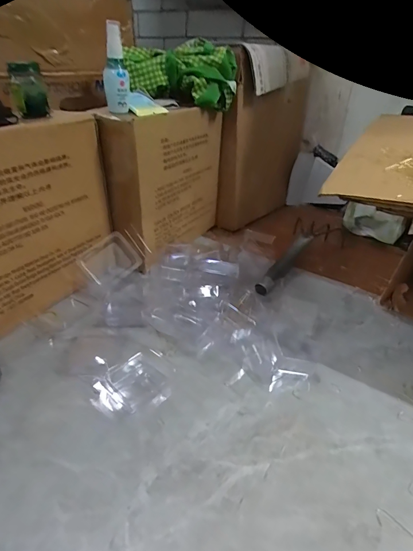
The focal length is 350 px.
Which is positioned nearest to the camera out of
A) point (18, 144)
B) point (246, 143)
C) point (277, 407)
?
point (277, 407)

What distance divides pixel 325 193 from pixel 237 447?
0.33 m

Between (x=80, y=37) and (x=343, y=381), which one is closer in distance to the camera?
(x=343, y=381)

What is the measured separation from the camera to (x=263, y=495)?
0.34 metres

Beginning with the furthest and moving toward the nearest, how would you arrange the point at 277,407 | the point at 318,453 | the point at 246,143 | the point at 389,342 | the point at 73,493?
the point at 246,143
the point at 389,342
the point at 277,407
the point at 318,453
the point at 73,493

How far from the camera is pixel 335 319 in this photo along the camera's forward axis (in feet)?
1.86

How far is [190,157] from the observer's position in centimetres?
68.5

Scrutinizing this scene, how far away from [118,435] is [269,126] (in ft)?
2.49

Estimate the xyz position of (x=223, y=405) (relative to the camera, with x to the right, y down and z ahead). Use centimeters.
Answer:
(2.1, 15.8, 42.2)

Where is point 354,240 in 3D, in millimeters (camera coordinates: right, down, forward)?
(380, -91, 895)

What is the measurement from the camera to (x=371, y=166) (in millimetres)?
504

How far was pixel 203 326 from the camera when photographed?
0.53 meters

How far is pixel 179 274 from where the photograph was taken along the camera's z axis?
1.925ft

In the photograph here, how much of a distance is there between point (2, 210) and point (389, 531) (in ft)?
1.85

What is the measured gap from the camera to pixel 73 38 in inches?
27.81

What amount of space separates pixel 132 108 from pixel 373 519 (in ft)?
2.04

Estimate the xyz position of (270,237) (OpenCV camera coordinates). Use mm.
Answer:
(139, -83, 757)

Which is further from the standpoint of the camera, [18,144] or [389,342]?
[389,342]

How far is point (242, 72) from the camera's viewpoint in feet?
2.28

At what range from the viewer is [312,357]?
0.48 m

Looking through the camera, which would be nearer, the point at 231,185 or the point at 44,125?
the point at 44,125

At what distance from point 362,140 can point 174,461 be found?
1.879ft

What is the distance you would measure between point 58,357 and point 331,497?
36.6cm
